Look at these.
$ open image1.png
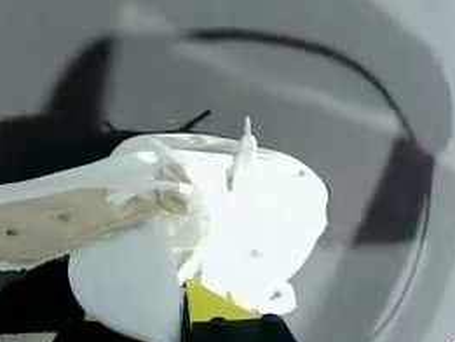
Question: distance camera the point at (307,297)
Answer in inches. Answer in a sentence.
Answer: Measured from the camera, the point at (307,297) is 11.0 inches away.

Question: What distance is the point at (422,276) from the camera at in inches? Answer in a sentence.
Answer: The point at (422,276) has a depth from the camera of 15.0 inches.

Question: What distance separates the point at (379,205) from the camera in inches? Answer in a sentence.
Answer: The camera's distance to the point at (379,205) comes out to 12.5 inches.

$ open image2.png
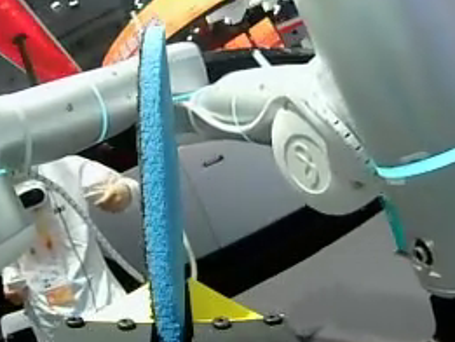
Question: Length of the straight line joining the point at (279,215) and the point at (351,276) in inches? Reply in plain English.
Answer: Straight-line distance, the point at (279,215) to the point at (351,276): 80.0 inches.

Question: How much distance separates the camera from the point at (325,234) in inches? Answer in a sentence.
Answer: The range from the camera to the point at (325,234) is 111.1 inches.

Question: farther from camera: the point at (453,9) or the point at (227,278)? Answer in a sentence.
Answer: As for the point at (453,9) and the point at (227,278), the farther away is the point at (227,278).

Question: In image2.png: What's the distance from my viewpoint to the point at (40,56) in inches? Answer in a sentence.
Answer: The point at (40,56) is at a depth of 235.9 inches.

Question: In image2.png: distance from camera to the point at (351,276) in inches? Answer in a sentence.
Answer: The point at (351,276) is at a depth of 30.6 inches.

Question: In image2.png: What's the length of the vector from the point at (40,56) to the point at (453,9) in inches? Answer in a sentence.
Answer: The direct distance between the point at (40,56) and the point at (453,9) works out to 281.2 inches.

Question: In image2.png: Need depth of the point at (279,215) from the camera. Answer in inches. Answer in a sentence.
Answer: The camera sees the point at (279,215) at a depth of 110.3 inches.

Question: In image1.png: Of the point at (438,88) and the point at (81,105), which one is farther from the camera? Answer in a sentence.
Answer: Seen from the camera, of the point at (81,105) and the point at (438,88) the further one is the point at (438,88).

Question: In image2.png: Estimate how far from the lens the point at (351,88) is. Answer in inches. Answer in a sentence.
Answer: The depth at the point at (351,88) is 6.6 inches.

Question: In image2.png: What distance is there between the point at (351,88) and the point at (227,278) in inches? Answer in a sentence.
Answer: Going straight from the point at (351,88) to the point at (227,278) covers 105.3 inches.

